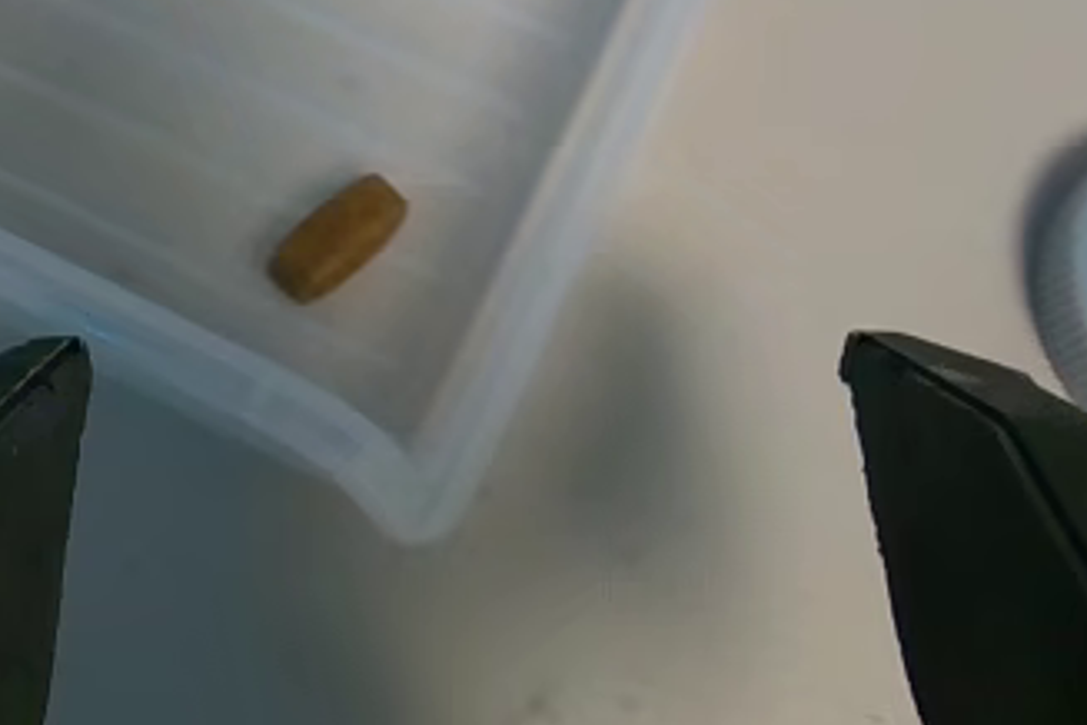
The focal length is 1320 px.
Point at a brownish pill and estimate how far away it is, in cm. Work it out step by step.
Location: (330, 247)
Edges: (280, 288), (394, 191)
Apparent span = √((394 - 280)² + (288 - 191)²) = 150 px
Physical span ≈ 2.0 cm
Depth = focal length × physical span / apparent span = 1320 × 2.0 / 150 = 17.6 cm
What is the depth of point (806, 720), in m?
0.16
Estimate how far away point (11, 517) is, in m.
0.10
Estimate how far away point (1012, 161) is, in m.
0.19
